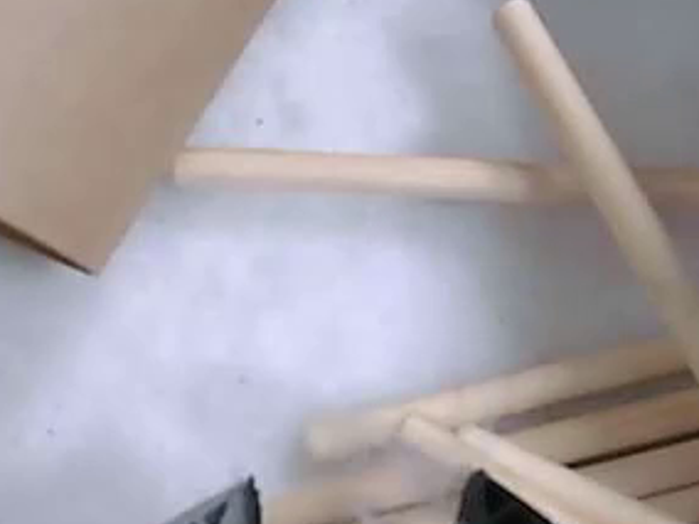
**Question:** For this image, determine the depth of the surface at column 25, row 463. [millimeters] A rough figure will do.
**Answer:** 152 millimetres

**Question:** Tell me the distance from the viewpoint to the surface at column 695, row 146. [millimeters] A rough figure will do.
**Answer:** 164 millimetres

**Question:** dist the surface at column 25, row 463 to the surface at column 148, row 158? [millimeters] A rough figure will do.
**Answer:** 50 millimetres

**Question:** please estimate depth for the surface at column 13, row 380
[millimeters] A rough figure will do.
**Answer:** 156 millimetres

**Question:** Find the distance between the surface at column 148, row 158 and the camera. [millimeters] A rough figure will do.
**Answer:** 131 millimetres

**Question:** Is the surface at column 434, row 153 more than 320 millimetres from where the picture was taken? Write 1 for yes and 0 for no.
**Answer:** 0

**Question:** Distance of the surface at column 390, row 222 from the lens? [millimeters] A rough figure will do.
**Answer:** 161 millimetres

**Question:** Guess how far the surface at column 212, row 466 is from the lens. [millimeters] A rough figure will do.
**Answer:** 151 millimetres

